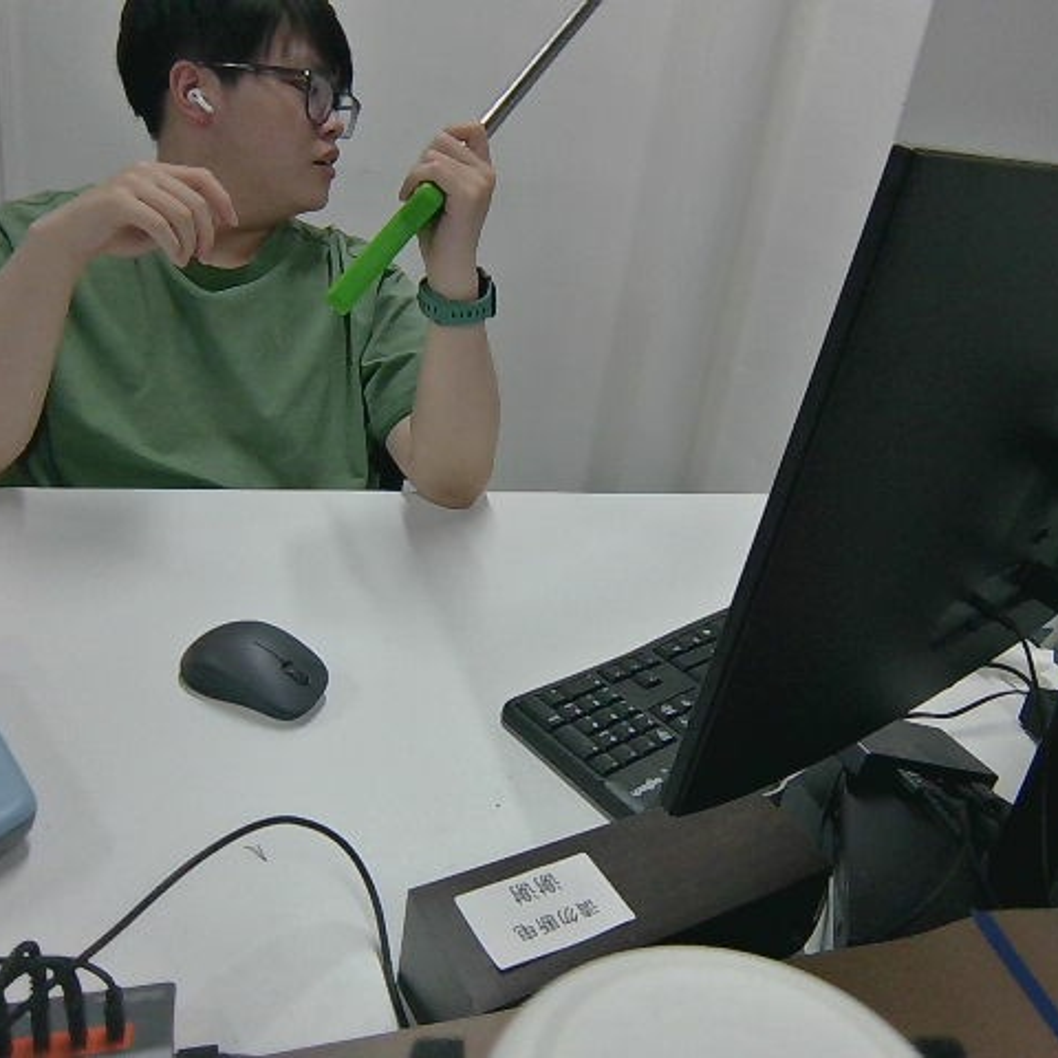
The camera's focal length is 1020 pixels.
Q: the mouse at pixel (x=243, y=662) how wide
No need to be exact.
A: 6 cm.
Q: What size is the mouse at pixel (x=243, y=662) along its longest edge? No need to be exact.
A: 10 cm.
Q: distance from the green shirt at pixel (x=203, y=375) to the mouse at pixel (x=243, y=662)? No need to be exact.
A: 42 cm.
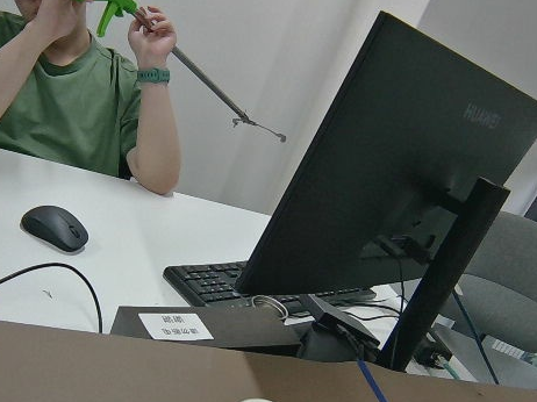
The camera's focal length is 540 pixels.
Q: distance from the mouse at pixel (x=48, y=222) to the green shirt at pixel (x=71, y=116)? No need to be exact.
A: 41 cm.
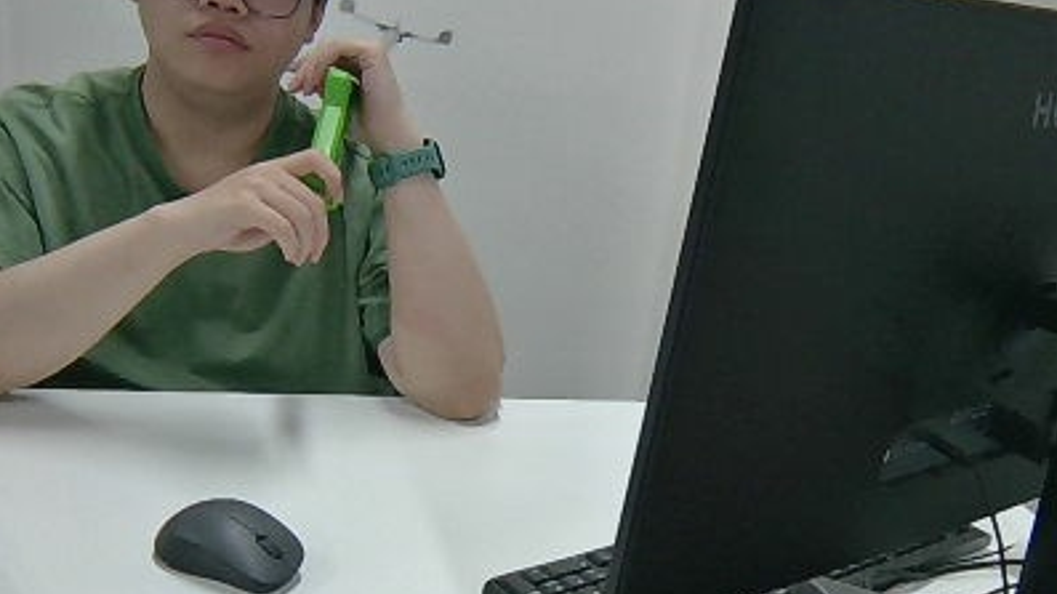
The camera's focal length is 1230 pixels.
Q: distance from the mouse at pixel (x=224, y=542) to the green shirt at pixel (x=49, y=163)? No need to be exact.
A: 49 cm.
